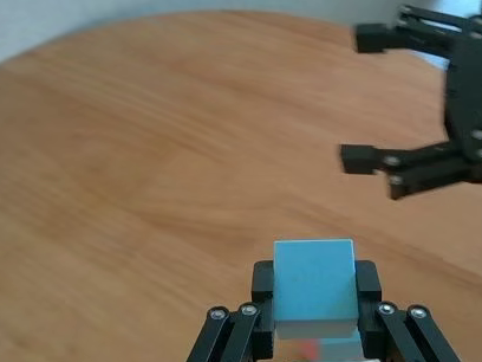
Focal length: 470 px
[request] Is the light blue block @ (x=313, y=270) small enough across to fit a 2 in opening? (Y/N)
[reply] Y
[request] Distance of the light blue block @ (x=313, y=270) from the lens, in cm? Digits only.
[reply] 16.1
